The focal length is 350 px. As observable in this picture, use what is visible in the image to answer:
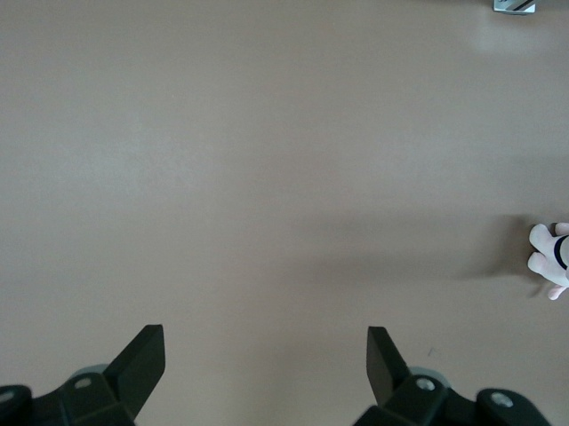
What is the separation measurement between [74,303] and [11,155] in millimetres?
265

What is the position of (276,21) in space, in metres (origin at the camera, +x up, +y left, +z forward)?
(0.333, 0.019, 0.583)

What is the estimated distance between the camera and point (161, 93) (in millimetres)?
573

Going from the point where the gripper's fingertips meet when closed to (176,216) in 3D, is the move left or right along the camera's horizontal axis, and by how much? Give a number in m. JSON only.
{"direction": "left", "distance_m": 0.180}

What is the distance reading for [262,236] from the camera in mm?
612

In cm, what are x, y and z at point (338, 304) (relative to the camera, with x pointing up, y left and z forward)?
(-16.4, -9.5, 63.9)

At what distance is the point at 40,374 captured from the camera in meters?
0.591

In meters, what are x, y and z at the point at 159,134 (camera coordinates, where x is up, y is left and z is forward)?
(0.139, 0.215, 0.578)

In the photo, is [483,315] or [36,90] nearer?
[36,90]

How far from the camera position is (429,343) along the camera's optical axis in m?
0.666

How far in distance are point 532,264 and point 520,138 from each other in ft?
0.791

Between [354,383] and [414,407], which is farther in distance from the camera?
[354,383]

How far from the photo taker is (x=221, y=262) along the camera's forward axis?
60.8 cm

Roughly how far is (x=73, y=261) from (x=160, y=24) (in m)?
0.423

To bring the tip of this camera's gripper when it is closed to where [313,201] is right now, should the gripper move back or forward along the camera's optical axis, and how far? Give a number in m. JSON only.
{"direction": "forward", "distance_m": 0.453}

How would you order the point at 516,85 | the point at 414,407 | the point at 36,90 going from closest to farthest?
the point at 414,407, the point at 36,90, the point at 516,85

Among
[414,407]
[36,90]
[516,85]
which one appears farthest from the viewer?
[516,85]

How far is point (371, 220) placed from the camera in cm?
63.2

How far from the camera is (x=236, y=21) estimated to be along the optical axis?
57.6cm

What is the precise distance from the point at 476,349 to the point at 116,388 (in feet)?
2.437

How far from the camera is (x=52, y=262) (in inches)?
22.70

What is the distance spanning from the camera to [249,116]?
59.2 cm

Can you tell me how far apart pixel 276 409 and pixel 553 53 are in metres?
0.849

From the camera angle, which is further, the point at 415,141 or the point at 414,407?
the point at 415,141

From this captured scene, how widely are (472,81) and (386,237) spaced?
330mm

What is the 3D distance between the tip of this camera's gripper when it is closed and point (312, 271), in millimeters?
469

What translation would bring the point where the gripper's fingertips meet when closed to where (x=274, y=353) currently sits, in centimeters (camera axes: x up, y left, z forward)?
(-19.1, 1.4, 47.0)
